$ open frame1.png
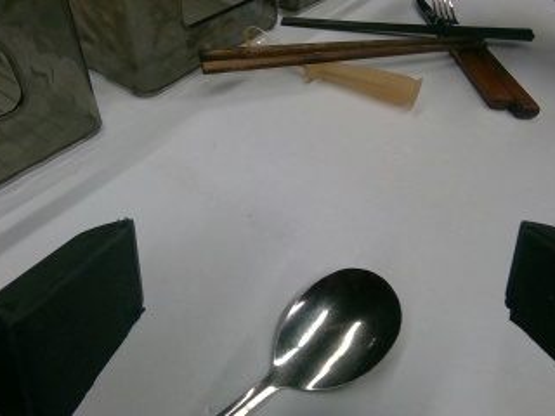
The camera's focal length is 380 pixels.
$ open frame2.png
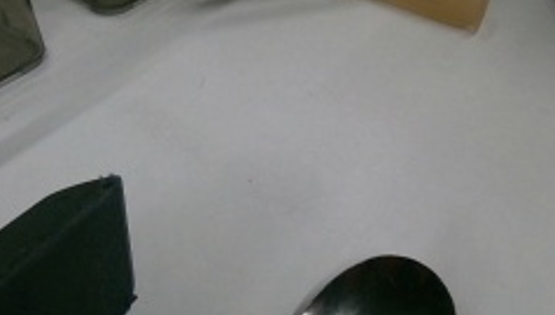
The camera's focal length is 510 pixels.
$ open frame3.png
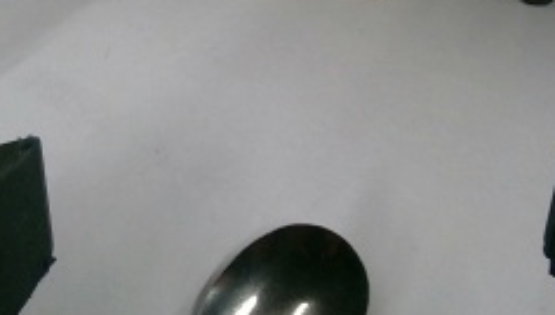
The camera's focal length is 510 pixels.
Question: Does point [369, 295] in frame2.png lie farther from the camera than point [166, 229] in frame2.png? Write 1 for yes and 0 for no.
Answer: 0

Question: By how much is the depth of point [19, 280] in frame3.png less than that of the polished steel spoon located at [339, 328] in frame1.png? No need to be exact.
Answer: 6 centimeters

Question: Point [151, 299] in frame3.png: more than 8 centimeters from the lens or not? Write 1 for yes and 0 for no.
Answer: 1

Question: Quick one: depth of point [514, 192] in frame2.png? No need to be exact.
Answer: about 18 centimeters

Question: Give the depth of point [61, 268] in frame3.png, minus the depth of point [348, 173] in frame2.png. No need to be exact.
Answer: -4 centimeters

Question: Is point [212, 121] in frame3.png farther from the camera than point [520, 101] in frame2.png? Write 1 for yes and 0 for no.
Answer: 0

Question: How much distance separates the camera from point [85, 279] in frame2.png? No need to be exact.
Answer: about 7 centimeters

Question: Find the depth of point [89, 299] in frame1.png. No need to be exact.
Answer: about 7 centimeters

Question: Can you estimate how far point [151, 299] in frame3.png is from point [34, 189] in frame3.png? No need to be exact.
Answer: about 7 centimeters

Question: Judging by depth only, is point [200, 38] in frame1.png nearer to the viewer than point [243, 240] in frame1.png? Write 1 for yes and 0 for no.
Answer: 0

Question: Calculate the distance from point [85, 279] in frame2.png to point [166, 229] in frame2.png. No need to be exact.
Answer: about 9 centimeters

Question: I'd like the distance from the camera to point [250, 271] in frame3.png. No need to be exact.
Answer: about 14 centimeters

